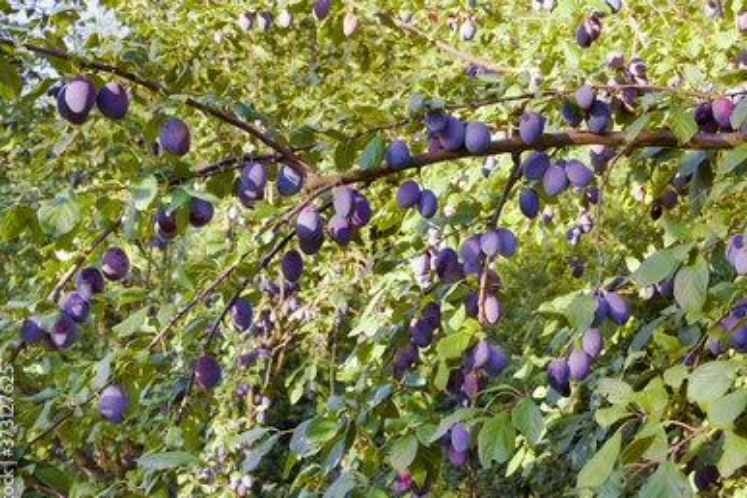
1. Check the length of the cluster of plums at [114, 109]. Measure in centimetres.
14.6cm
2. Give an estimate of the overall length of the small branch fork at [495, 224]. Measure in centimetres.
20.2cm
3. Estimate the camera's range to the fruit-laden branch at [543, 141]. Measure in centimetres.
114.9cm
